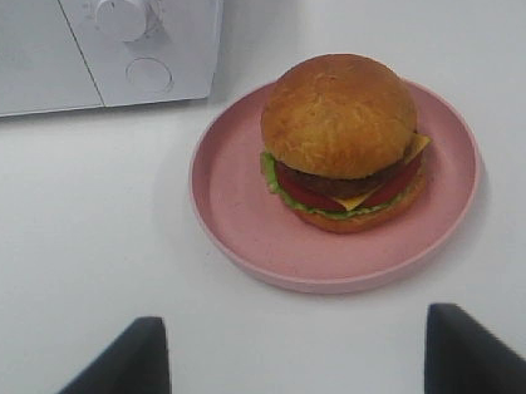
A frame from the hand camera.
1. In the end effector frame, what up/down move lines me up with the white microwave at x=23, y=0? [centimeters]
3.7 centimetres up
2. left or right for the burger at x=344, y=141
right
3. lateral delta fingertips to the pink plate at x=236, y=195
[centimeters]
3.0 centimetres left
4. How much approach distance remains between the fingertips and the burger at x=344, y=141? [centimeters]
about 26.0 centimetres
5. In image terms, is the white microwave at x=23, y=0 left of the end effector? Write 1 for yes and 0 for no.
1
